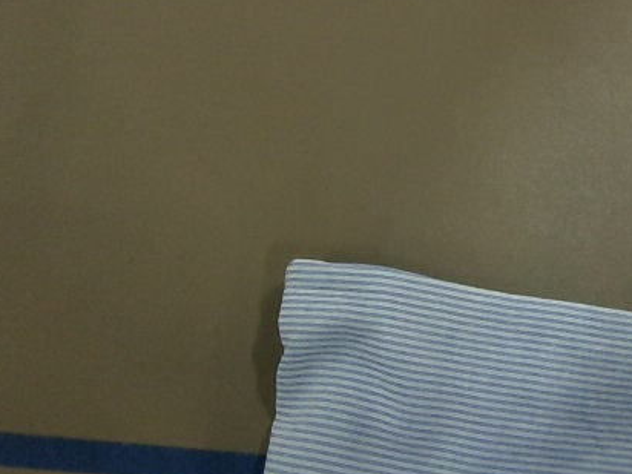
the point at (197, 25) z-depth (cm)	27.9
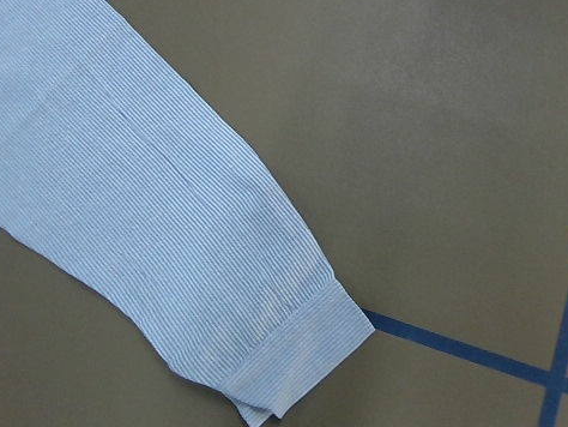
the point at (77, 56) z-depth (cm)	43.0
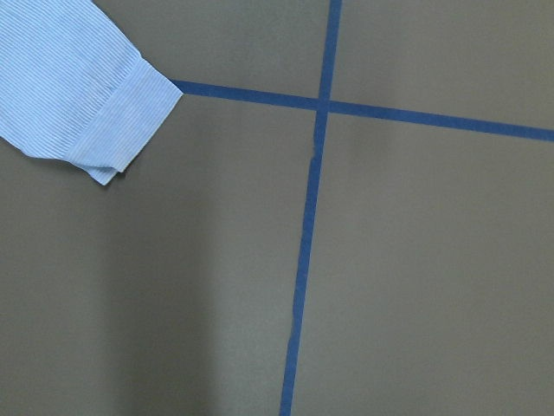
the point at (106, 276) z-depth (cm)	35.3
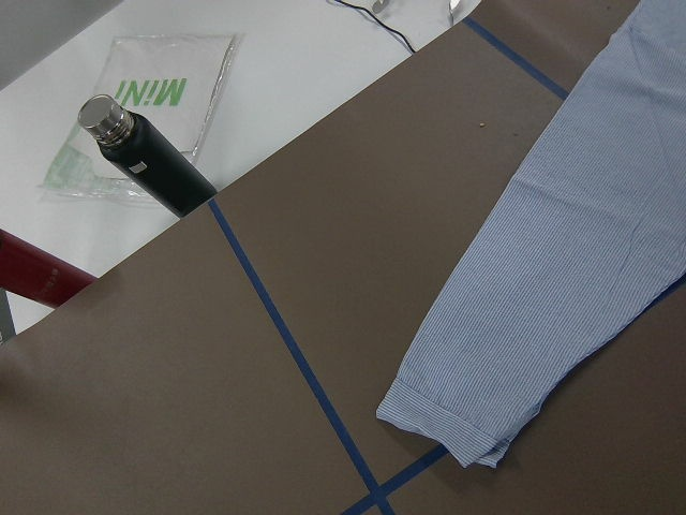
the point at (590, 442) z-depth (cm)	41.6
